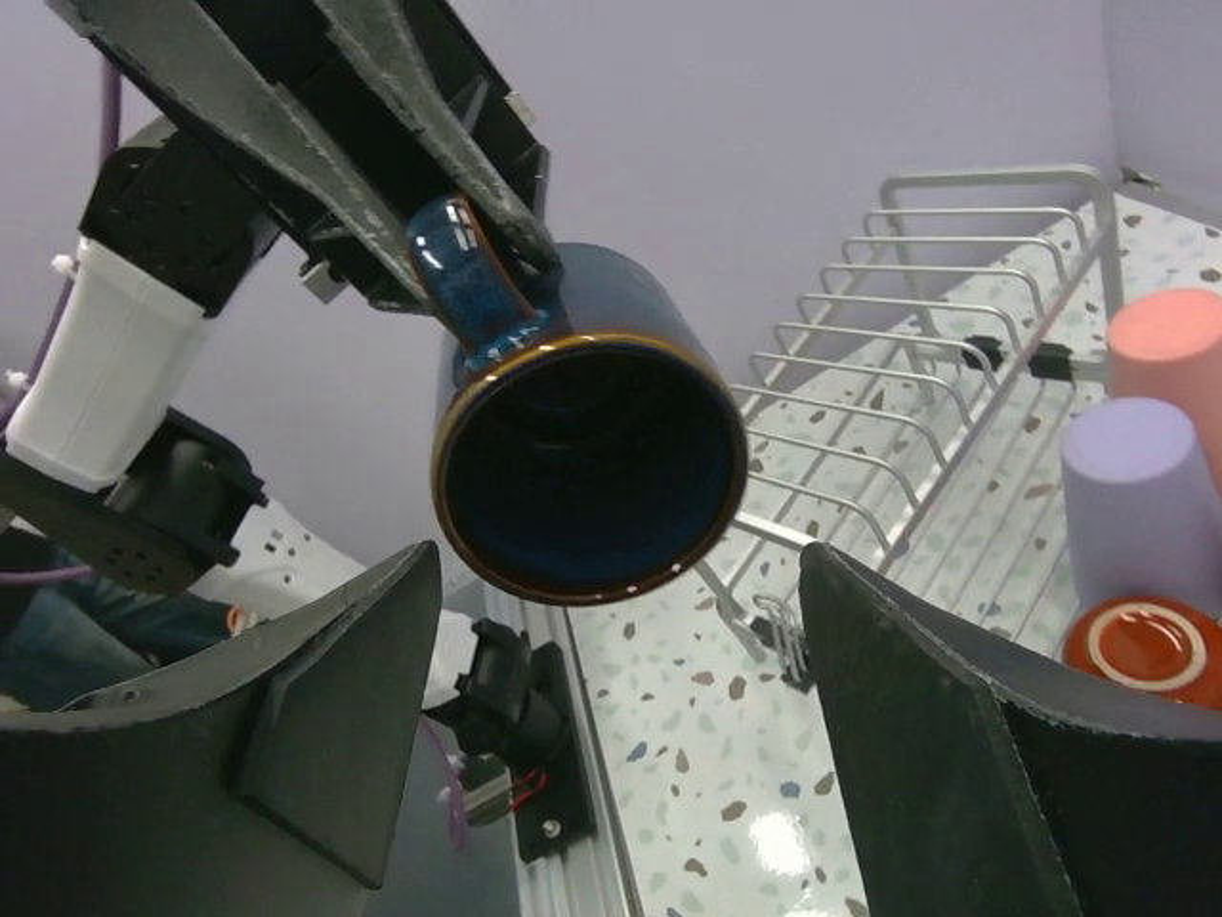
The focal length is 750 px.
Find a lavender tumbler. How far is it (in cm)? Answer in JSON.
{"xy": [1142, 507], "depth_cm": 38.2}
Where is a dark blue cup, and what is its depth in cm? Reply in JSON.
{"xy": [592, 444], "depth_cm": 18.5}
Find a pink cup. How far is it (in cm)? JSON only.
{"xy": [1165, 339], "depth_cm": 41.6}
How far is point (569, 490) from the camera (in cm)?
17.9
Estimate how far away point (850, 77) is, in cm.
68.3
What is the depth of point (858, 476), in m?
0.696
